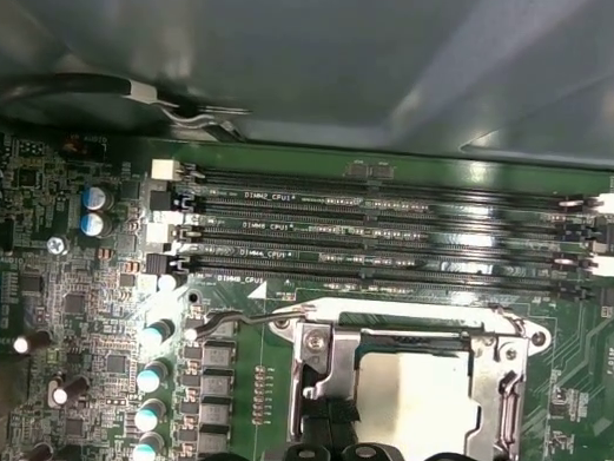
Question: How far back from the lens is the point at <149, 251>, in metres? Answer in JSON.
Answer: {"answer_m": 0.158}

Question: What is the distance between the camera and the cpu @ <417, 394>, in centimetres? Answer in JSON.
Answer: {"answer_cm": 16.4}

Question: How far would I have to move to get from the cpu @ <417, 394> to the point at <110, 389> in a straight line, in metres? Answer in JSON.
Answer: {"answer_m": 0.112}

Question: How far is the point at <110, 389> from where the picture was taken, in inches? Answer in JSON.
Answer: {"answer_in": 6.7}

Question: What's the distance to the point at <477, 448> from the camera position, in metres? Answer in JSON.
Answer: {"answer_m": 0.165}

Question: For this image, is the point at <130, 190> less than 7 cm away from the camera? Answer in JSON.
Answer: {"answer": false}

